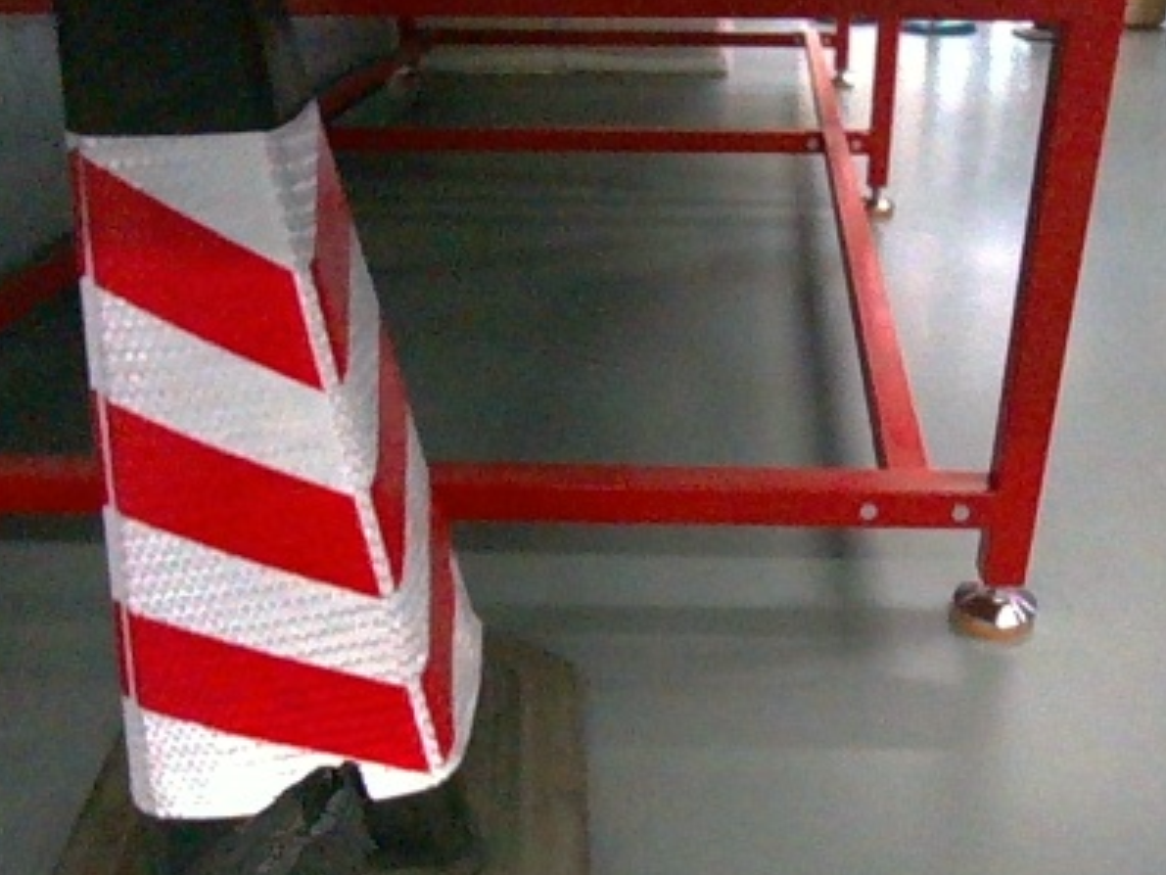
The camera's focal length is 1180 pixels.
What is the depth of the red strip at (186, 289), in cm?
65.1
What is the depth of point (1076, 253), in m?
0.913
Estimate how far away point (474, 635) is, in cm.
87.9
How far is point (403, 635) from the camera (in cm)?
72.4
